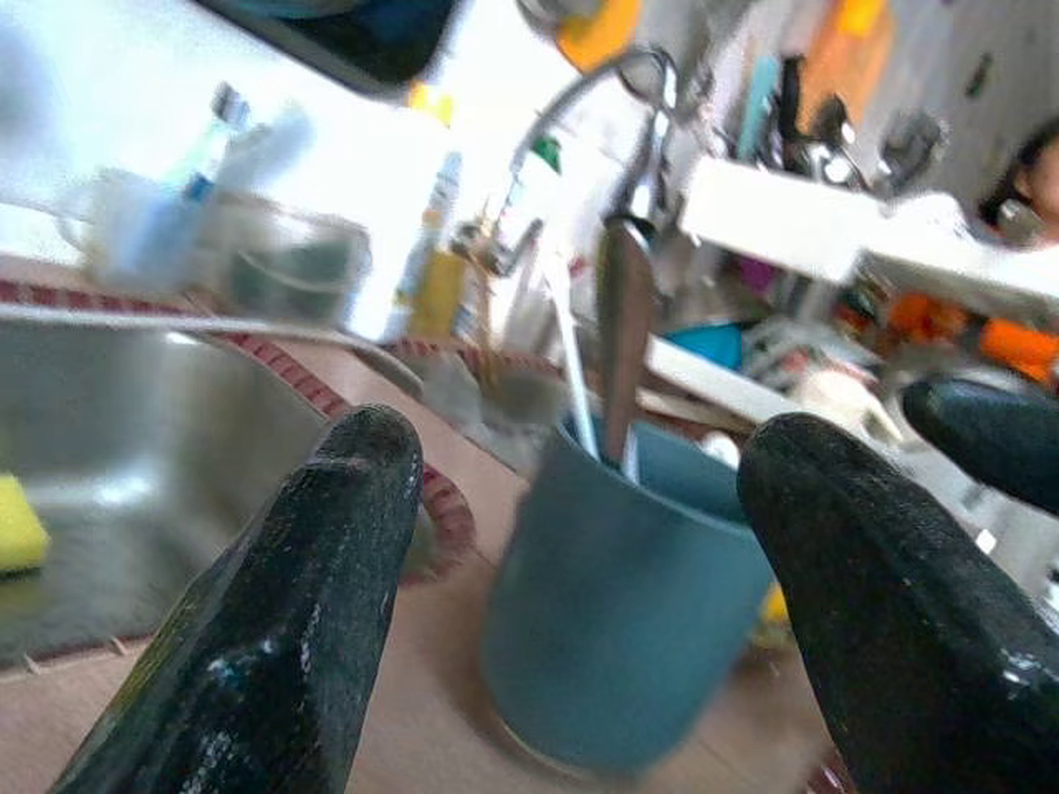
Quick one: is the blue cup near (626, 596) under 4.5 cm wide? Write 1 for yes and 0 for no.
0
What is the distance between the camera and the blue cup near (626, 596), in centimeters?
18.8 cm
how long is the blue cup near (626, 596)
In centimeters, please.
11.8 cm
